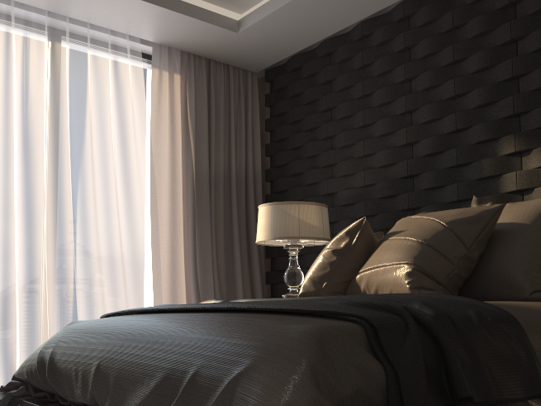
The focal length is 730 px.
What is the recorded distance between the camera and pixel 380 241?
3.08 metres

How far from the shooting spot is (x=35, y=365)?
2865mm

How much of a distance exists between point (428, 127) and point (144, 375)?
2.75 meters

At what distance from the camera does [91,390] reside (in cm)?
230

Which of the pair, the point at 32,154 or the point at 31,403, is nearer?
the point at 31,403

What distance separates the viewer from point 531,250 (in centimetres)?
277

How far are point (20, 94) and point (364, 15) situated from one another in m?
2.24

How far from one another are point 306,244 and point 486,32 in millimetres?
1694

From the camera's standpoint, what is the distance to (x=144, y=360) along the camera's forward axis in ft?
6.79

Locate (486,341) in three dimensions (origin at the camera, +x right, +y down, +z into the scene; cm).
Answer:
(57, 37, 189)

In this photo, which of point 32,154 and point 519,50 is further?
point 32,154

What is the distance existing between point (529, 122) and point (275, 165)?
234cm

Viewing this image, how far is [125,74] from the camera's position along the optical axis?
5109 millimetres

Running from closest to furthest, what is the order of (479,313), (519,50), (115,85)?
(479,313)
(519,50)
(115,85)

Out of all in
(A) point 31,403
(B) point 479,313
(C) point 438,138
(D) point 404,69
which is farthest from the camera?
(D) point 404,69

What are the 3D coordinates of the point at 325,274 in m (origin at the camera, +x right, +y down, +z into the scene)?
(0.24, 0.31, 3.13)

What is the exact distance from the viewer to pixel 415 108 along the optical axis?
4.35 m

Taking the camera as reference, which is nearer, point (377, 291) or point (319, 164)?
point (377, 291)

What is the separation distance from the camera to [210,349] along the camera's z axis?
6.00 feet

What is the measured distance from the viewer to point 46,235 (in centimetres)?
466

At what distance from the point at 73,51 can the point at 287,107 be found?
157 cm

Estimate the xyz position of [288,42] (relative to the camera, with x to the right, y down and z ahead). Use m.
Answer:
(0.14, -1.14, 5.25)

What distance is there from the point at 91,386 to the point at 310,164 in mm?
3187
